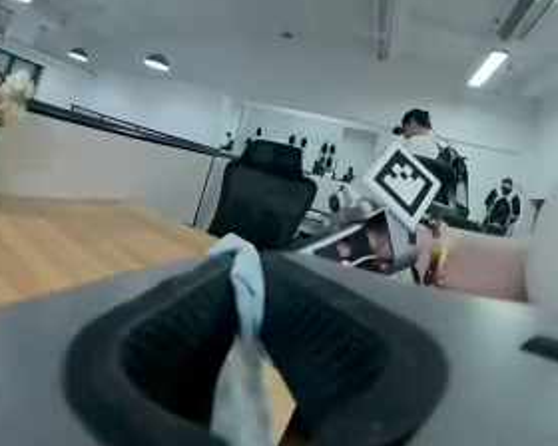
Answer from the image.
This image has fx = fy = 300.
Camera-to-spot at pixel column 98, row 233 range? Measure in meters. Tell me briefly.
About 0.69 m.
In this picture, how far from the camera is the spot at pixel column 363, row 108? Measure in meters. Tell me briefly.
4.80 m or so.
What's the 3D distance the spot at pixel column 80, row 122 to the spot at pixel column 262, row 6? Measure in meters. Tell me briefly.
About 4.28 m apart.
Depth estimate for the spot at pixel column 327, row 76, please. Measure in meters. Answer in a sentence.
It's 4.78 m away.
